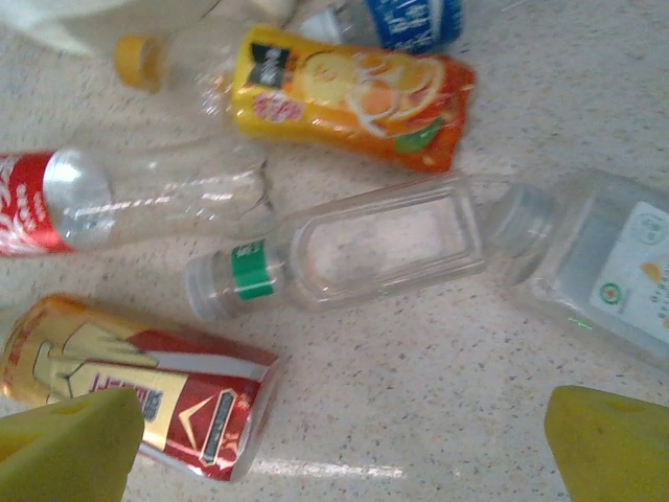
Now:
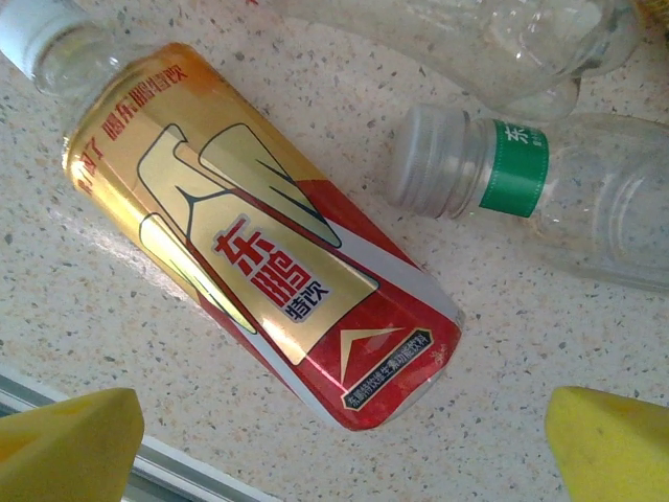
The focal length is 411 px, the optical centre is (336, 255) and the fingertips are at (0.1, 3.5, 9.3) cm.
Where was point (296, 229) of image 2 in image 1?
[129, 365]
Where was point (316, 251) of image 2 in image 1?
[144, 373]
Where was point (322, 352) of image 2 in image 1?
[174, 434]
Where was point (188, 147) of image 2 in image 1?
[55, 350]
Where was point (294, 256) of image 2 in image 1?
[133, 382]
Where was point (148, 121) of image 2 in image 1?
[31, 346]
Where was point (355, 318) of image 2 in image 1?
[183, 402]
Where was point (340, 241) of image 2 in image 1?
[157, 360]
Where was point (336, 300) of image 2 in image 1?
[167, 397]
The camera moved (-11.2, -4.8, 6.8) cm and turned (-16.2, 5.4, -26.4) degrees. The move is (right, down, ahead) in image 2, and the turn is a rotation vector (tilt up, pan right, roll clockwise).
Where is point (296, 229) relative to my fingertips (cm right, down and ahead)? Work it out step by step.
Match in image 1: (129, 365)
Lens distortion: small
With the camera's turn undone = (129, 365) rotated by (16.2, -5.4, 26.4) degrees = (77, 136)
Shift in x = 77 - 296 = -219 px
Pixels from centre = 77 - 336 = -259 px
Depth = (focal length · move right - pixels from centre · move ahead) / shift = (411 · (-11.2) - (-259) · 6.8) / (-219) = (-4603.2 - (-1761.2)) / (-219) = -2842 / (-219) = 13.0 cm
Right of the camera = (x - centre x) · depth / focal length = (296 - 336) · 13.0 / 411 = -1.3 cm
Down from the camera = (y - centre y) · depth / focal length = (229 - 255) · 13.0 / 411 = -0.8 cm
Offset = (right, down, depth) - fingertips = (-1.3, -0.8, 13.0) - (0.1, 3.5, 9.3) = (-1.4, -4.3, 3.7) cm
Would closing now pinch that exact spot? no
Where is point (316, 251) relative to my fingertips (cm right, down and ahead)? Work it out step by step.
Match in image 1: (144, 373)
Lens distortion: small
With the camera's turn undone = (144, 373) rotated by (16.2, -5.4, 26.4) degrees = (90, 151)
Shift in x = 90 - 316 = -226 px
Pixels from centre = 90 - 336 = -246 px
Depth = (focal length · move right - pixels from centre · move ahead) / shift = (411 · (-11.2) - (-246) · 6.8) / (-226) = (-4603.2 - (-1672.8)) / (-226) = -2930.4 / (-226) = 13.0 cm
Right of the camera = (x - centre x) · depth / focal length = (316 - 336) · 13.0 / 411 = -0.6 cm
Down from the camera = (y - centre y) · depth / focal length = (251 - 255) · 13.0 / 411 = -0.1 cm
Offset = (right, down, depth) - fingertips = (-0.6, -0.1, 13.0) - (0.1, 3.5, 9.3) = (-0.7, -3.6, 3.7) cm
Would closing now pinch that exact spot? no
